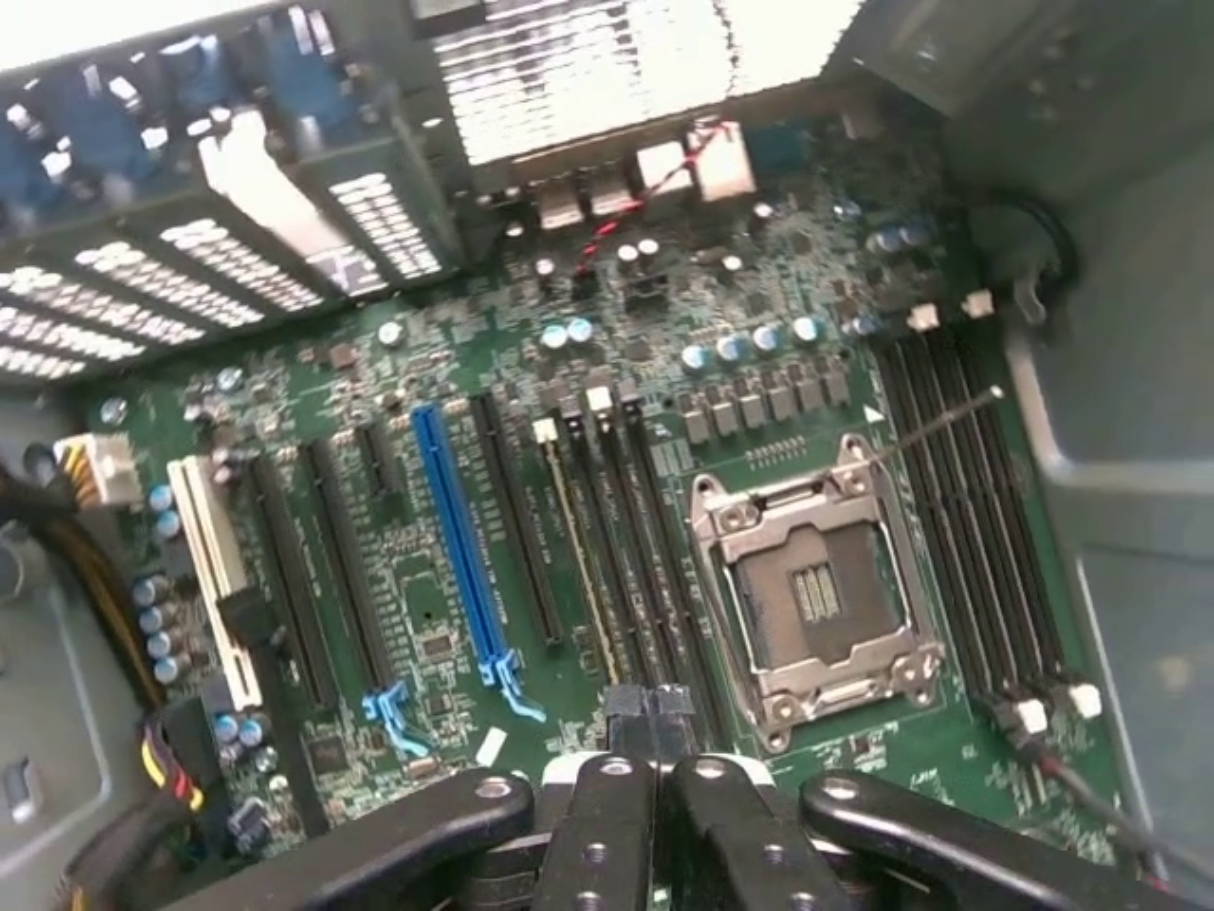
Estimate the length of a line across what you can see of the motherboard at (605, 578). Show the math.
Actual span ≈ 31.9 cm
Edge pixels: (174, 691), (1033, 467)
Apparent span = √((1033 - 174)² + (691 - 467)²) = 888 px
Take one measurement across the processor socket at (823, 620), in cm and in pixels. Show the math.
Actual span ≈ 8.3 cm
Edge pixels: (784, 483), (848, 707)
Apparent span = √((848 - 784)² + (707 - 483)²) = 233 px
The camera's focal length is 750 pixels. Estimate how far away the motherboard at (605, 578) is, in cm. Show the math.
Depth = focal length · actual span / apparent span = 750 · 31.9 / 888 = 26.9 cm
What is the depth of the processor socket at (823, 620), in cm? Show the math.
Depth = focal length · actual span / apparent span = 750 · 8.3 / 233 = 26.7 cm
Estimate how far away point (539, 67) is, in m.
0.185
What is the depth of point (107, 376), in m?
0.260
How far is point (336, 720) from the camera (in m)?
0.262
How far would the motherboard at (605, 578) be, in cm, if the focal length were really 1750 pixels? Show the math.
Depth = focal length · actual span / apparent span = 1750 · 31.9 / 888 = 62.9 cm
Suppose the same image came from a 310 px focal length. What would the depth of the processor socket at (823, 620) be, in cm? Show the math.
Depth = focal length · actual span / apparent span = 310 · 8.3 / 233 = 11.0 cm
